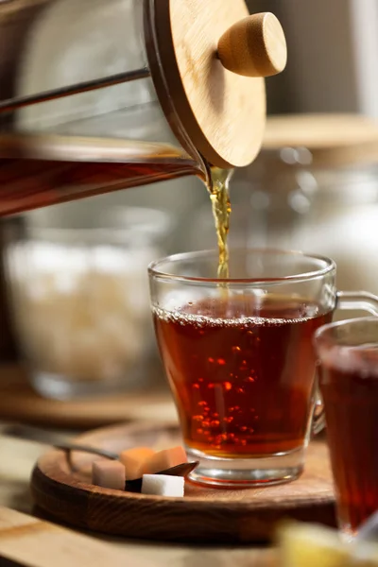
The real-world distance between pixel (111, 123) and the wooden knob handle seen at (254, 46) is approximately 0.122 m.
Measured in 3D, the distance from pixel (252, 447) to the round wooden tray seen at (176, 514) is 0.062 m.
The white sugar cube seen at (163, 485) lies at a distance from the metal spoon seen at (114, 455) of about 0.076 m.
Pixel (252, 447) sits 0.742 m from the camera.
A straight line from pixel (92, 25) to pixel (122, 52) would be 0.029 m long.
